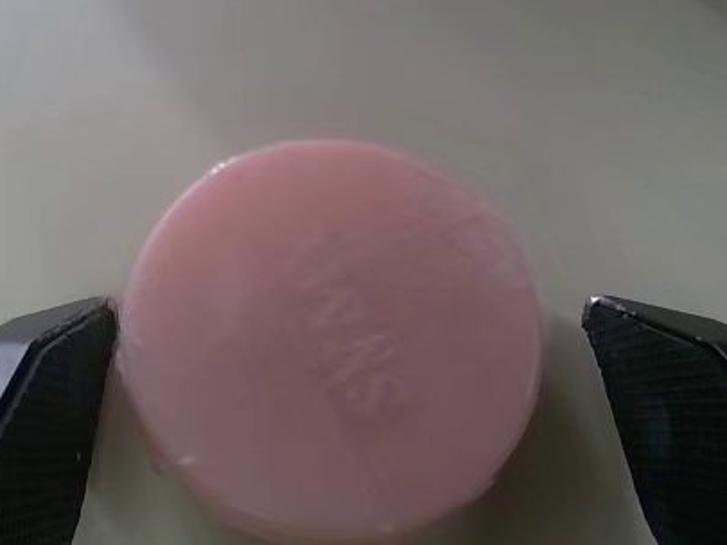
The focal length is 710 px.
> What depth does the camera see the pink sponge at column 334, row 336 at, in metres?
About 0.088 metres.
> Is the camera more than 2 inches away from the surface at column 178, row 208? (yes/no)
Yes.
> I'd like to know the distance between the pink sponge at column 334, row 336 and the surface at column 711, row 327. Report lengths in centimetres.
About 4.4 centimetres.
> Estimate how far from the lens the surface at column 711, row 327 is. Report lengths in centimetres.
About 8.7 centimetres.
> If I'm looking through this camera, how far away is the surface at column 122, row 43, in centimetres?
About 12.9 centimetres.
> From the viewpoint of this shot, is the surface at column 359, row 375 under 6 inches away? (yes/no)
Yes.
